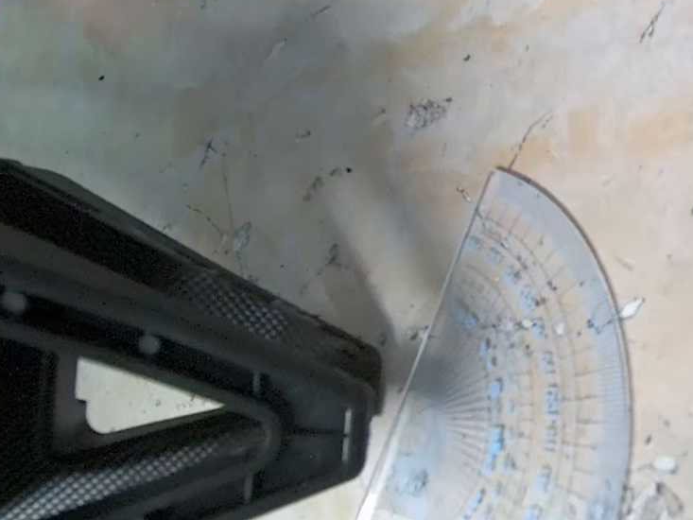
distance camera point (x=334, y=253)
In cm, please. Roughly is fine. Approx. 17cm.
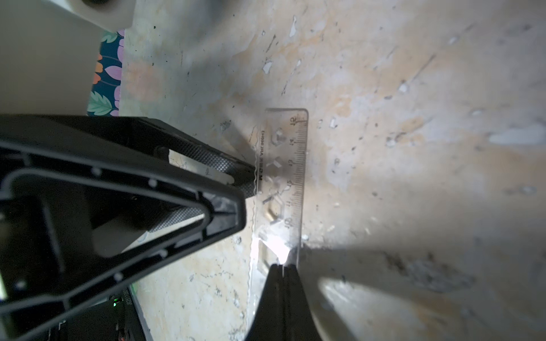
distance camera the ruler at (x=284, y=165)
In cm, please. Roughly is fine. Approx. 10cm.
